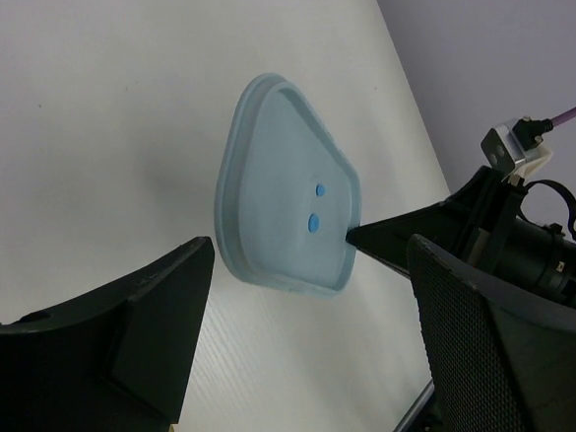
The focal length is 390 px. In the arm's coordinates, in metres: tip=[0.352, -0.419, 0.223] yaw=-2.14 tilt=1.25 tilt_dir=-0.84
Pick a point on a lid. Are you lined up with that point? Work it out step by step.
Lid: pixel (287, 209)
Going straight down, the gripper lands at: (259, 254)
Offset right in the picture ≈ 0.023 m
Offset up in the picture ≈ 0.028 m
Picture right, in the arm's axes = (cos(yaw), sin(yaw)) = (cos(-2.14), sin(-2.14)) = (-0.539, -0.842)
Picture up, in the arm's axes = (-sin(yaw), cos(yaw)) = (0.842, -0.539)
Move = offset right · picture right + offset up · picture up = 0.023 · (-0.539, -0.842) + 0.028 · (0.842, -0.539) = (0.011, -0.034) m
New position = tip + move = (0.352, -0.419) + (0.011, -0.034) = (0.363, -0.453) m
Length of the move = √(0.011² + (-0.034)²) = 0.036 m
Lined up (within 0.02 m)? 0.036 ≥ 0.02, so no
